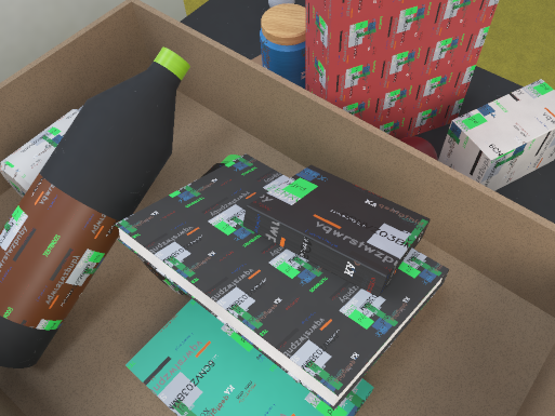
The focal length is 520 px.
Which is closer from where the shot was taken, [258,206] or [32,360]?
[258,206]

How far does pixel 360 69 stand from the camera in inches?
20.47

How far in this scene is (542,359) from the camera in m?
0.486

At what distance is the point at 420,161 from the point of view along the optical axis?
48.1 centimetres

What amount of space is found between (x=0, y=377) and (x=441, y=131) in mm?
561

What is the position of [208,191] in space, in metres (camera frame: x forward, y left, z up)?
(0.469, 0.062, 0.015)

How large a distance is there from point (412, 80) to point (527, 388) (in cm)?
33.2

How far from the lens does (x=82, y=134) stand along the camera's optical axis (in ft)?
1.474

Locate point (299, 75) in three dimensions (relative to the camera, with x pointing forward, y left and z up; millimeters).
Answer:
(666, -28, 170)

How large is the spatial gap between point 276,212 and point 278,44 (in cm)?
29.4

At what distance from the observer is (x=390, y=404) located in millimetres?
470

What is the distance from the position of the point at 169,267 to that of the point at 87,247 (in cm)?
10.2

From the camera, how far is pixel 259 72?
55.5 centimetres

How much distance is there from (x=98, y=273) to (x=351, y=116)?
312 mm

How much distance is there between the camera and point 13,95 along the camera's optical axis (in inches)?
22.41

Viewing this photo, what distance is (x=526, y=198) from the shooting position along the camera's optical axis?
0.592 metres

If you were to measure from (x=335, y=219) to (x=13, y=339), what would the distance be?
11.49 inches

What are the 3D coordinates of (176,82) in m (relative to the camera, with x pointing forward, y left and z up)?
(0.488, 0.093, 0.117)

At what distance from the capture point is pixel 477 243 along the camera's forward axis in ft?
1.667
